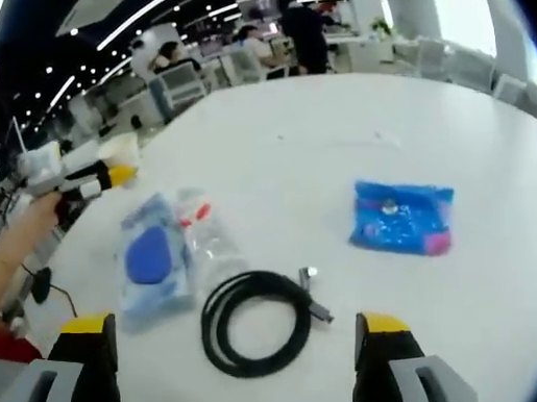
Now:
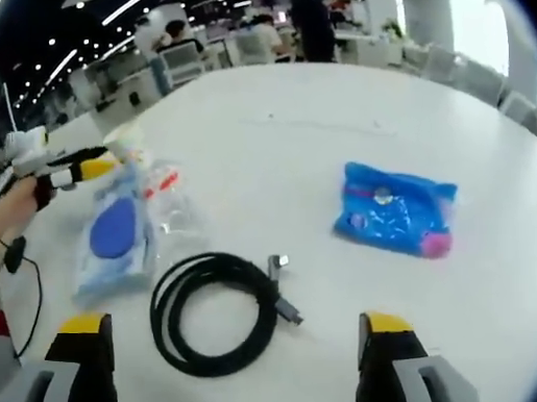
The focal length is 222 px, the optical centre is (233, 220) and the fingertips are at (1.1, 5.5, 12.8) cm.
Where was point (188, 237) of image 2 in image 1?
[227, 261]
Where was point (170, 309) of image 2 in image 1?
[217, 323]
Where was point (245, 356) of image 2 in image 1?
[287, 355]
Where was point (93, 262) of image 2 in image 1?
[133, 289]
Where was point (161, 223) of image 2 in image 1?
[205, 251]
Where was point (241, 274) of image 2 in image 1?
[277, 287]
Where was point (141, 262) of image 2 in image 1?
[184, 286]
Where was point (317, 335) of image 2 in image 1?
[347, 329]
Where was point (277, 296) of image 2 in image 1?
[309, 300]
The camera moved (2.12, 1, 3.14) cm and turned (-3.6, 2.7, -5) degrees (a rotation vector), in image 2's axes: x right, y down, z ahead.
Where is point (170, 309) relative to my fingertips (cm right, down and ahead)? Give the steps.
Same point in image 1: (217, 323)
Lens distortion: too large to triangulate
Estimated depth ≈ 17.5 cm
Right of the camera ≈ -5.5 cm
Down from the camera ≈ 7.8 cm
Offset = (right, down, depth) - fingertips = (-5.5, 7.8, 17.5) - (1.1, 5.5, 12.8) = (-6.6, 2.3, 4.7) cm
If I closed now, would that point be between the fingertips? no
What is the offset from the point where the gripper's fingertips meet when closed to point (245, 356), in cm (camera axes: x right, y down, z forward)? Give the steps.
Same point in image 1: (287, 355)
Lens distortion: too large to triangulate
Estimated depth ≈ 13.8 cm
Right of the camera ≈ 0.9 cm
Down from the camera ≈ 9.9 cm
Offset = (right, down, depth) - fingertips = (0.9, 9.9, 13.8) - (1.1, 5.5, 12.8) = (-0.2, 4.4, 1.0) cm
If I closed now, would that point be between the fingertips? no
